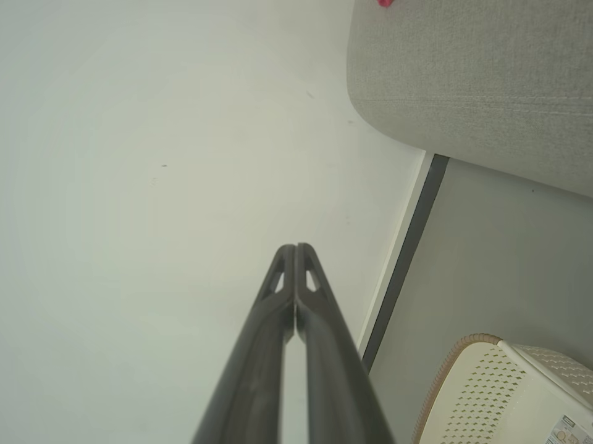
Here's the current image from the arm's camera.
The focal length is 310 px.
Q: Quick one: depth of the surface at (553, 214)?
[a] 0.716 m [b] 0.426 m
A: [b]
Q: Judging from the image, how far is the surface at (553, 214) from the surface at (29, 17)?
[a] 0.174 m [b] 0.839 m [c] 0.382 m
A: [b]
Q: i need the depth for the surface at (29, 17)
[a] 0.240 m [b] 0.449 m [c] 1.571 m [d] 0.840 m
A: [b]
